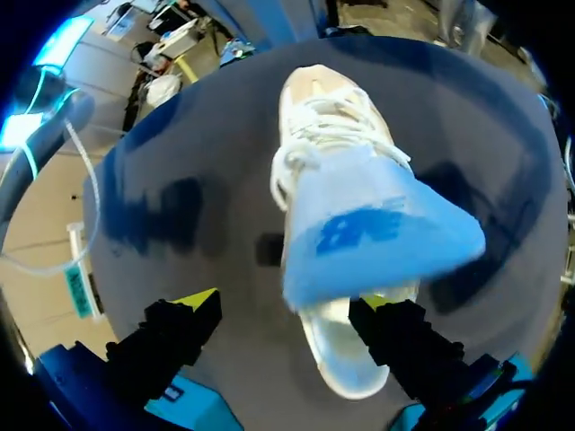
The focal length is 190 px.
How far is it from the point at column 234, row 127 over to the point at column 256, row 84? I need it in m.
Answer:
Estimated: 0.068 m.
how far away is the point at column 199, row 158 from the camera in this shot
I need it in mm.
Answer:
The camera is 237 mm from the point at column 199, row 158.
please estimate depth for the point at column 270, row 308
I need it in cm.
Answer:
22.3 cm from the camera.
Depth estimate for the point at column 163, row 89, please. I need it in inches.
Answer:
Its depth is about 40.0 in.
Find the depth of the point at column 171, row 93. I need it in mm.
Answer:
It's roughly 1091 mm from the lens.
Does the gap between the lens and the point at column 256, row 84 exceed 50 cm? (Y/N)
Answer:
N
